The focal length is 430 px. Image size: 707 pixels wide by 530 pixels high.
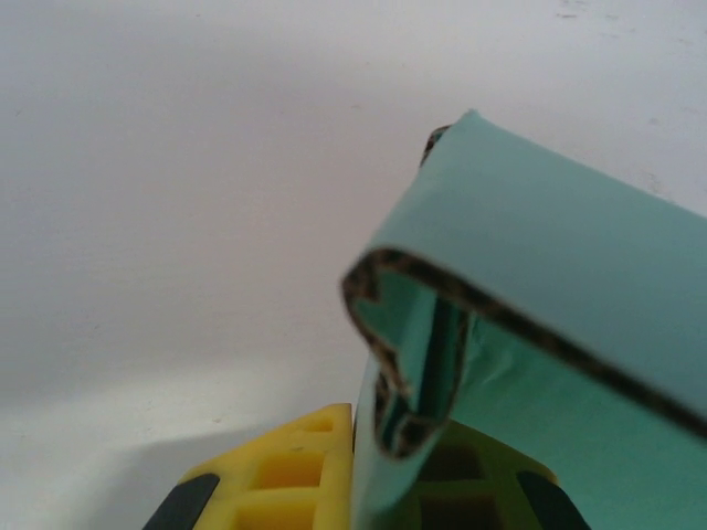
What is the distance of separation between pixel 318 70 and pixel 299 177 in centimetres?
5.3

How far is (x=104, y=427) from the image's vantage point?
14.1 centimetres

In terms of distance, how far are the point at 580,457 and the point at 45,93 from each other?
0.784 feet

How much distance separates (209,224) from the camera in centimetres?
16.5

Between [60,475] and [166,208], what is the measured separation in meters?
0.094

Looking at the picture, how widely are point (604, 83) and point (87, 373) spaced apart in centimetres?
30.2

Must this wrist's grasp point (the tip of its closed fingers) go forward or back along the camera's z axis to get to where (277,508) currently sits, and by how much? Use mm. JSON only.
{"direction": "back", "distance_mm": 35}

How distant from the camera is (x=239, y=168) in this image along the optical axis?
173 mm

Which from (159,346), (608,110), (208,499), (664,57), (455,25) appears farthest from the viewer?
(664,57)

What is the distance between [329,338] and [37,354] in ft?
0.324

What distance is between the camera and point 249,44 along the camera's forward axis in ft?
0.607

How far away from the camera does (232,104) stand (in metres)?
0.177

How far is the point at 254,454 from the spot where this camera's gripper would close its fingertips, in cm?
3.0

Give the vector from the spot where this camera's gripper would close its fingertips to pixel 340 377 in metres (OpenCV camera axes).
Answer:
(-0.005, 0.009, 0.077)

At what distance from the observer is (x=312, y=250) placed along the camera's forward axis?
0.176 m

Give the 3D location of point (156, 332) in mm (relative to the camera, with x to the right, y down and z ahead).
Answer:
(-68, 24, 151)

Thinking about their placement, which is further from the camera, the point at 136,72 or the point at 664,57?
the point at 664,57

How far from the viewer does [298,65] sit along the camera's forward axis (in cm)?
19.1

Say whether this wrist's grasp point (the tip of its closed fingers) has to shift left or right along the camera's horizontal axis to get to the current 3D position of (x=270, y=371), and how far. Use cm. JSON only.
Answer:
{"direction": "left", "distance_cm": 3.2}

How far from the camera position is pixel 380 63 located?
0.674 feet

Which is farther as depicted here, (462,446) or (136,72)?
(136,72)

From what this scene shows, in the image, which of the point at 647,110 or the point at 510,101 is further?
the point at 647,110

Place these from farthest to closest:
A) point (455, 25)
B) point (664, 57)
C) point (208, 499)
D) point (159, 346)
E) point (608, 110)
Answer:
point (664, 57) > point (608, 110) > point (455, 25) > point (159, 346) > point (208, 499)

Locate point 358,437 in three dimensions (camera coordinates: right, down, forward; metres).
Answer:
(0.001, 0.030, 0.074)

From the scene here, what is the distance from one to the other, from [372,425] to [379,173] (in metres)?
0.135

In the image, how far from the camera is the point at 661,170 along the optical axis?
0.846 feet

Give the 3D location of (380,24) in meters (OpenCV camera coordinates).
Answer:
(0.015, -0.117, 0.210)
